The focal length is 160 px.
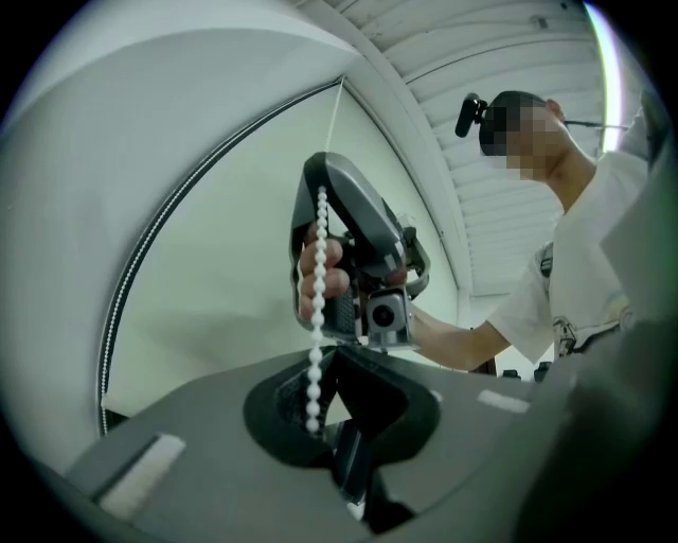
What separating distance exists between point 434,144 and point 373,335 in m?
1.459

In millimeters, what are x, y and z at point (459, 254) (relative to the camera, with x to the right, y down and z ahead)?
(1596, -206, 1767)

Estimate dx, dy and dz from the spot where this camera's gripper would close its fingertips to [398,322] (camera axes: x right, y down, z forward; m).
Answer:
(0.044, -0.009, 0.014)

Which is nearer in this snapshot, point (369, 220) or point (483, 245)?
point (369, 220)

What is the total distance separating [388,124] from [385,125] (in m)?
0.022

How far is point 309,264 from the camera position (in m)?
0.103

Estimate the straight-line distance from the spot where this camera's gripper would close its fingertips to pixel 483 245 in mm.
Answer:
2627

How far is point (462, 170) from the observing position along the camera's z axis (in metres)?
1.077

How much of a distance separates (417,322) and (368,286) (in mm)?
147

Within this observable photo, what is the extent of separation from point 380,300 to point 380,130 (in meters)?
1.173

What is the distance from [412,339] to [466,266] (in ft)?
8.779

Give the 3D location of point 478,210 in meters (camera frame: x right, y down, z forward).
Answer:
(1.562, -0.652, 1.353)

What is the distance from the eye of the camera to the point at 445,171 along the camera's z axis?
107.6cm

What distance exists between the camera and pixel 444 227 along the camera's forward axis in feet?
4.674

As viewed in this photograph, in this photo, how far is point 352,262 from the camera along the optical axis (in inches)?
6.01

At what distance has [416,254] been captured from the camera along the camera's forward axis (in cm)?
14.6

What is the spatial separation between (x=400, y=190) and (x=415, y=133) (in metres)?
0.492

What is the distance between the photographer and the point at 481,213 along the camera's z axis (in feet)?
4.496

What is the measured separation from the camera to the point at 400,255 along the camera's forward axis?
134 mm

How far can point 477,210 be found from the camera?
1.360 meters

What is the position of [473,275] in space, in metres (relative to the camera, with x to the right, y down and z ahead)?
(2.460, 0.096, 2.356)
